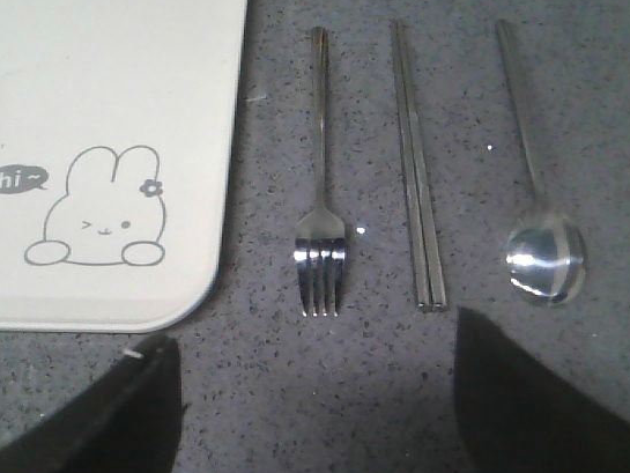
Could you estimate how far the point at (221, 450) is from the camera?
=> 240mm.
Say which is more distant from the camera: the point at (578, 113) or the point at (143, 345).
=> The point at (578, 113).
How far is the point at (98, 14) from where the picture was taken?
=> 353mm.
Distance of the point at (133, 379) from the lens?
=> 93mm.
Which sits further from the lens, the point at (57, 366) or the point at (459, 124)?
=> The point at (459, 124).
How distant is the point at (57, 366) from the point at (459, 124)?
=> 235mm.
